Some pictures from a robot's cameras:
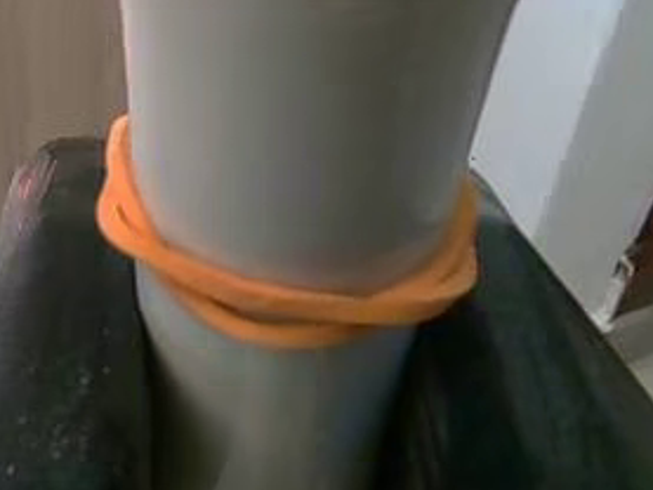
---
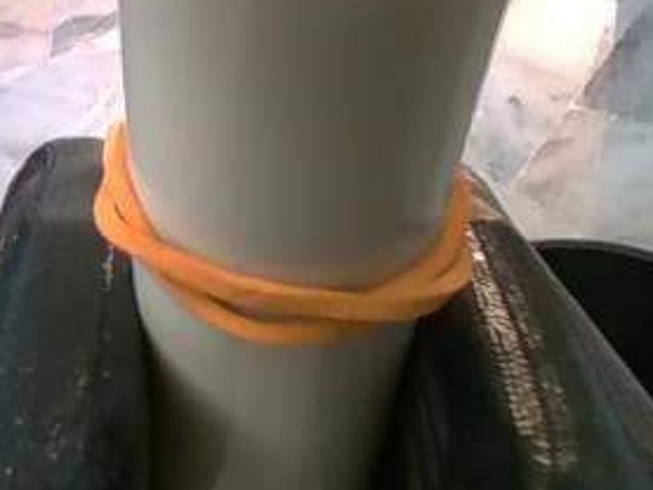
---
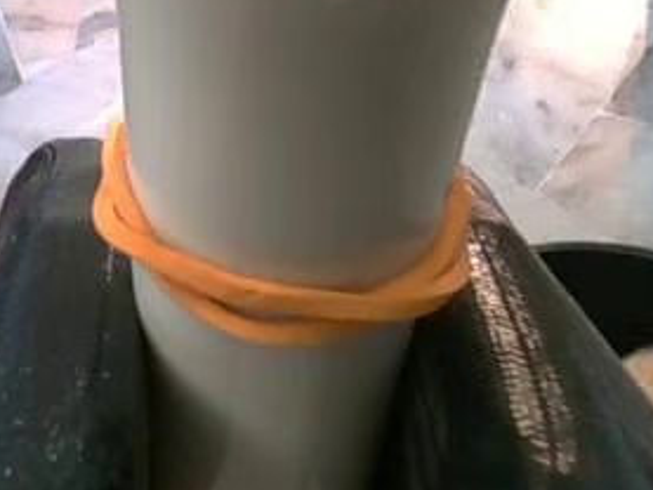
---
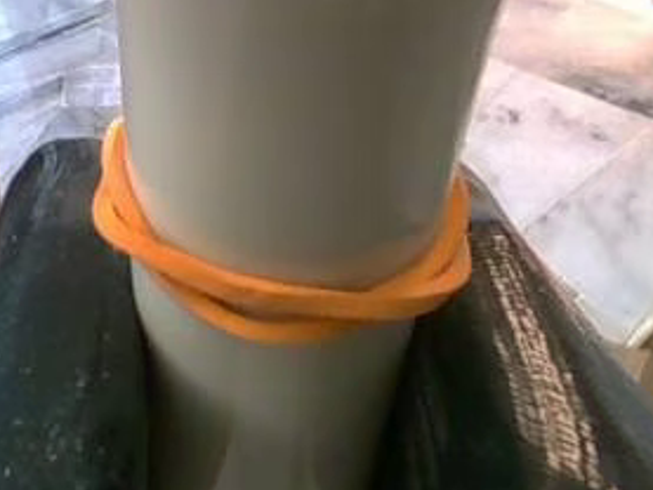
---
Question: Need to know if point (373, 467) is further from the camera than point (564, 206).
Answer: nope

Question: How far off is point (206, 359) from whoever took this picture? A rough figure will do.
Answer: 7 cm

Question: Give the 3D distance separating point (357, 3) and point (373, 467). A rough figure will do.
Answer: 3 cm

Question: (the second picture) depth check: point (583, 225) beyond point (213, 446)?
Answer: yep

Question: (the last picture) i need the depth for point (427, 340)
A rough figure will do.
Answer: 7 cm

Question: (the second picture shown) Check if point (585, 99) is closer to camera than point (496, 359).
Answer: nope

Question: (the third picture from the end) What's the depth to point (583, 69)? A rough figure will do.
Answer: 139 cm

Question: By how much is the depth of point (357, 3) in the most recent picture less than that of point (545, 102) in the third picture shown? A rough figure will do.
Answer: 130 cm

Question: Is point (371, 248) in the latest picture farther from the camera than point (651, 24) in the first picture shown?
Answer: nope

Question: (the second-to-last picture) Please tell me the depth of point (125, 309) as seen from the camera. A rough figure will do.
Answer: 7 cm

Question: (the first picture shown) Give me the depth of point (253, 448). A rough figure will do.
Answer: 7 cm

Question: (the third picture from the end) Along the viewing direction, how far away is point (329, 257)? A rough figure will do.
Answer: 6 cm

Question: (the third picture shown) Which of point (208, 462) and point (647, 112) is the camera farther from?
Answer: point (647, 112)

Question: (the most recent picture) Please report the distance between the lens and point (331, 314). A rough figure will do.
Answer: 6 cm

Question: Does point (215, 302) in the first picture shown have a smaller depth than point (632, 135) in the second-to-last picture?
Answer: yep

